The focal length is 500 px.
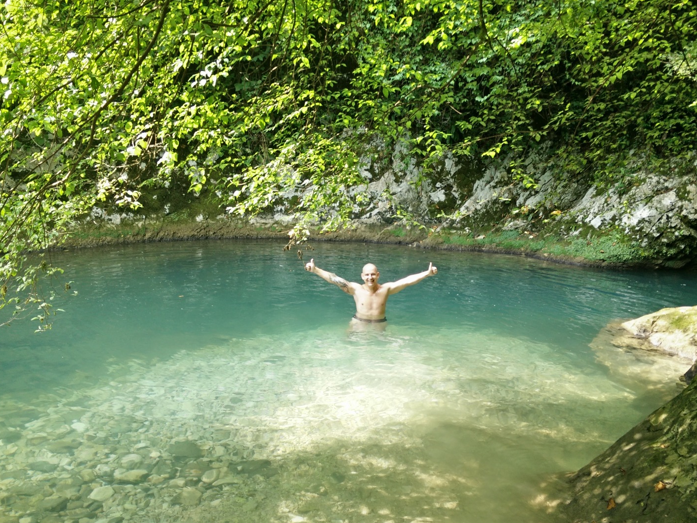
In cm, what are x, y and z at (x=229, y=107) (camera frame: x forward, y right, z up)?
(599, -140, 181)

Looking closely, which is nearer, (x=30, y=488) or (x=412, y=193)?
(x=30, y=488)

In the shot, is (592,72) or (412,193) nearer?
(592,72)

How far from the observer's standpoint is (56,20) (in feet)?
14.8

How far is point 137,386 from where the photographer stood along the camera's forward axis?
6.61 m

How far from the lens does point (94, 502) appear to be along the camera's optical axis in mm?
4116

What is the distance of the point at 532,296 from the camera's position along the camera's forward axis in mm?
11674

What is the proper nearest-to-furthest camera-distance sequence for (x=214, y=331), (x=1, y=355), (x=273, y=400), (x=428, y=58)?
(x=273, y=400) → (x=1, y=355) → (x=214, y=331) → (x=428, y=58)

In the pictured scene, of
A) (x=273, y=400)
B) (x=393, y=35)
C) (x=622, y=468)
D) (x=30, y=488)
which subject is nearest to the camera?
(x=622, y=468)

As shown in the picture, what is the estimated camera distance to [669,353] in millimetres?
7803

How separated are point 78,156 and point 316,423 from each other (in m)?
3.63

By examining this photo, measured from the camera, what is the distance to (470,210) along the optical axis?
1883 centimetres

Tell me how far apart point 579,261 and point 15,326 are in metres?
14.4

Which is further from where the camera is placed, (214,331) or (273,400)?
(214,331)

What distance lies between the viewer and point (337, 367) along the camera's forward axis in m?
7.39

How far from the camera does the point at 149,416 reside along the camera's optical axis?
5.74 metres

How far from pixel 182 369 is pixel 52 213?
335cm

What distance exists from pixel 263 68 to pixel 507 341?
15.0m

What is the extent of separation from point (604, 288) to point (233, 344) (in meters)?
9.17

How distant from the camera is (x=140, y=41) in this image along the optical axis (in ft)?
12.3

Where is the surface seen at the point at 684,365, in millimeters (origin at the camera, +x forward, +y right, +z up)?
(7360, 4929, -1522)

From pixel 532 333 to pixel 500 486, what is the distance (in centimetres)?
539

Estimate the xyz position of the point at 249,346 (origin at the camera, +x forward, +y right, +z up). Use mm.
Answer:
(8318, -1637, -1411)
